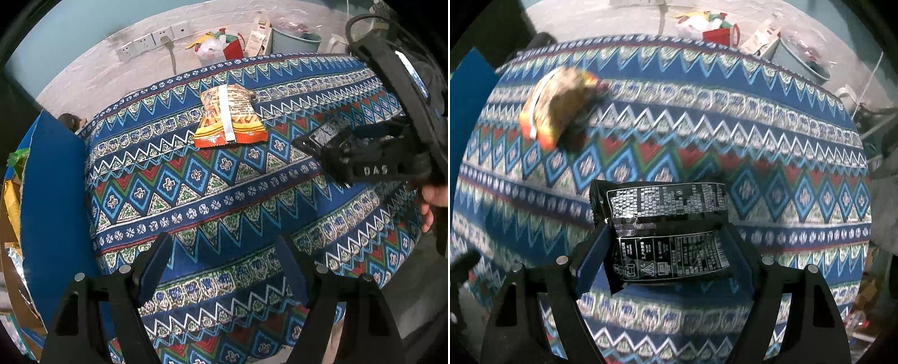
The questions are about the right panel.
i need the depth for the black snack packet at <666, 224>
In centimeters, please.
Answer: 10.5 cm
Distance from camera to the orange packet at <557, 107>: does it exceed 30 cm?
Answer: No
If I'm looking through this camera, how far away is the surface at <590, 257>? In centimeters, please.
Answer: 7.3 cm
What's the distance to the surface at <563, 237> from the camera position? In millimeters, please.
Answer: 127 mm
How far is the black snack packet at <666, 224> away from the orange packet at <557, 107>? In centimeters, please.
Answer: 12.5 cm
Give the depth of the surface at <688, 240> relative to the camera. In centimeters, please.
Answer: 10.4 cm
